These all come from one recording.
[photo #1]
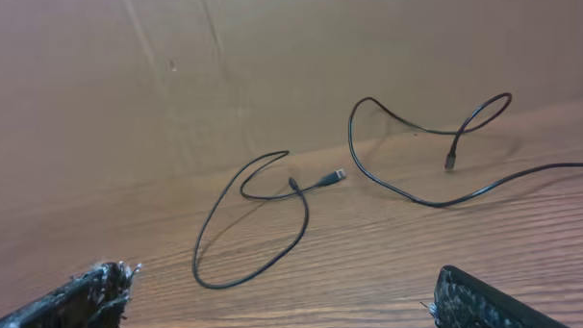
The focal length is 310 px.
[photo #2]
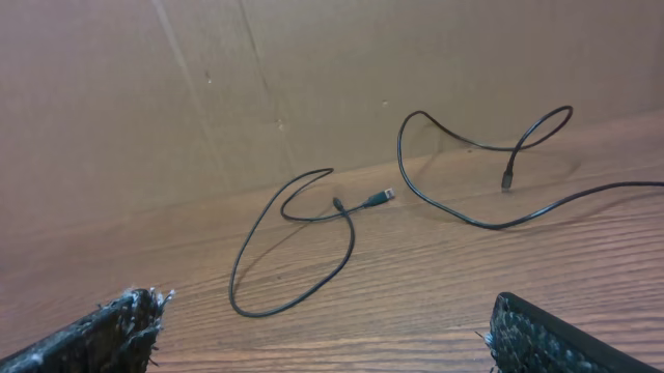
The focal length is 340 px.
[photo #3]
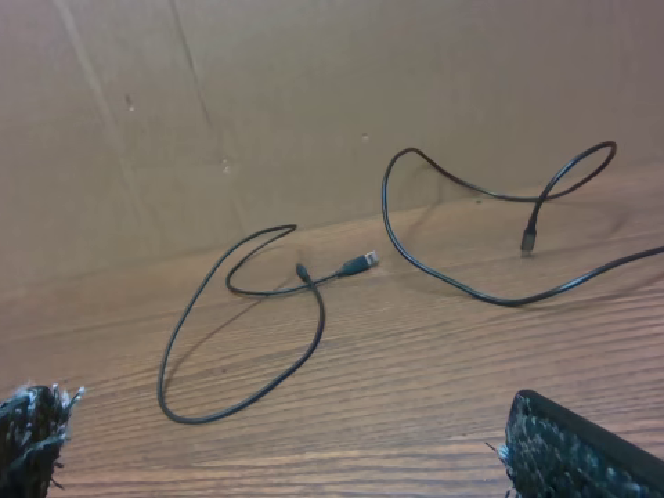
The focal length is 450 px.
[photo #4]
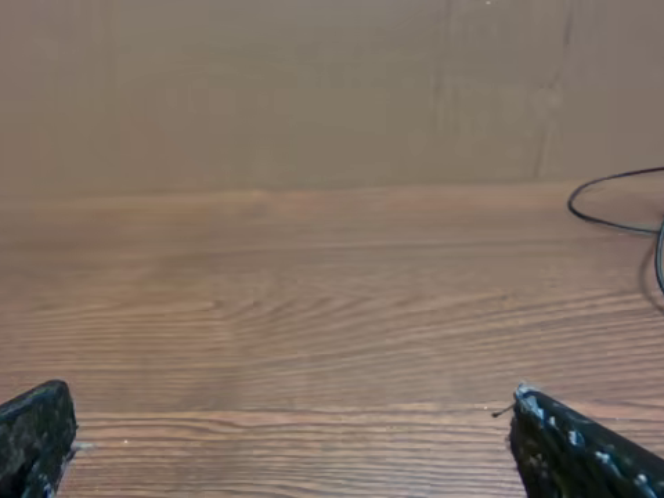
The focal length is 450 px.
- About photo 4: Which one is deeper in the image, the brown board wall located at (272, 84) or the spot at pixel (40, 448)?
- The brown board wall located at (272, 84) sits farther back.
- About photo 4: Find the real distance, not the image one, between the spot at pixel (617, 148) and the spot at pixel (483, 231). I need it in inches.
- I get 10.5 inches.
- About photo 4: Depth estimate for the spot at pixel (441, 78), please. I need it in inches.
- Somewhere near 22.2 inches.
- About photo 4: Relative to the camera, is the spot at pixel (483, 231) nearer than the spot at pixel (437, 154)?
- Yes
